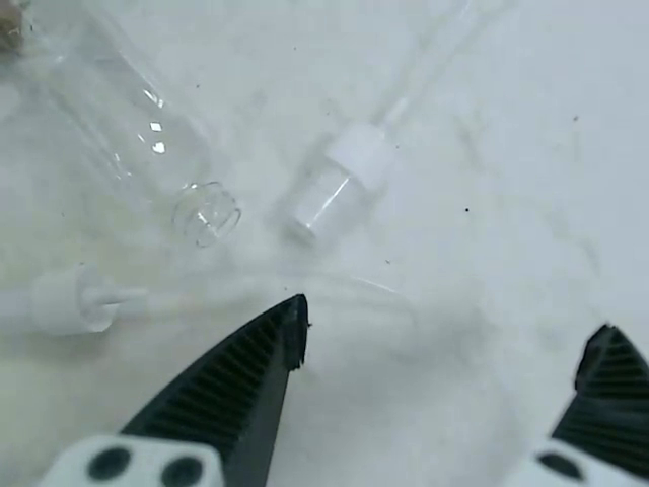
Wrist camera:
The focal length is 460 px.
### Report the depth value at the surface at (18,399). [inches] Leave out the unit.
6.3

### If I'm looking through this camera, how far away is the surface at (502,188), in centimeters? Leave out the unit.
16.2

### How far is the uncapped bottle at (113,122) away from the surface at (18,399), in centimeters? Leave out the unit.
10.7

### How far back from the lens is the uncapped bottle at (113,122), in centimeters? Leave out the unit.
18.2

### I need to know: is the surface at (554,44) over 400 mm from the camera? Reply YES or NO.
NO

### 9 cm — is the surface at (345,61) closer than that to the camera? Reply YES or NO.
NO

